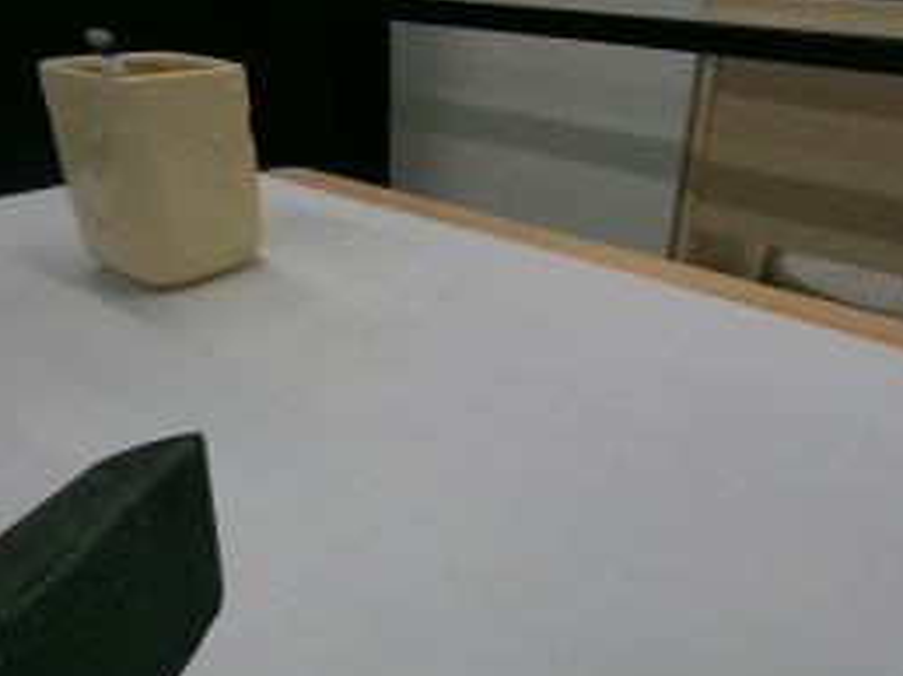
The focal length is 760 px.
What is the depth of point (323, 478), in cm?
27.7
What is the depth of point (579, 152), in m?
1.575
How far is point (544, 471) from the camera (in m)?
0.287
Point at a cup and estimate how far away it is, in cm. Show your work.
Position in the image: (155, 141)
Opposite edges: (66, 178), (254, 154)
Span in the image = √((254 − 66)² + (178 − 154)²) = 190 px
Physical span ≈ 10.0 cm
Distance = focal length × physical span ÷ span in the image = 760 × 10.0 ÷ 190 = 40.0 cm
